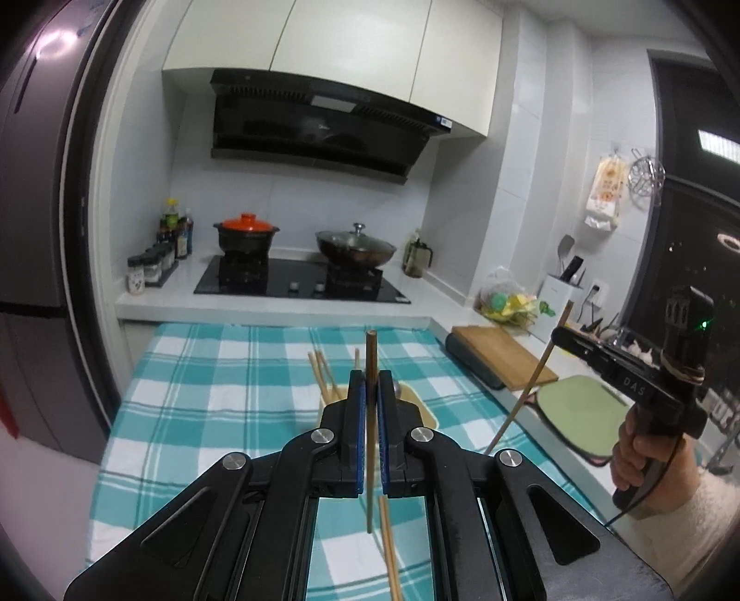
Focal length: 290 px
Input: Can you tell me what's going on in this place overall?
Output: This is a kitchen with a cooktop, a black range hood and pale cabinets along the back wall. In front is a surface covered with a checked cloth, where a black gripper is holding a thin wooden stick. On the right, a person's hand holds another black gripper device, with a dark window behind it.
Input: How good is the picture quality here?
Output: Indoor lighting, slightly soft, with wide-angle distortion.
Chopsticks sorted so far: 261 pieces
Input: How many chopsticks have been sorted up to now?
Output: So far, 261 pieces have been sorted.
Input: From the camera's point of view, which is nearer: the green mat near <583, 412> or the orange-lidded pot near <246, 234>?
Output: the green mat
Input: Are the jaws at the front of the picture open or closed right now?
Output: They are closed around a thin wooden stick.
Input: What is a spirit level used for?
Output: It is used to check whether a surface is perfectly horizontal or vertical.
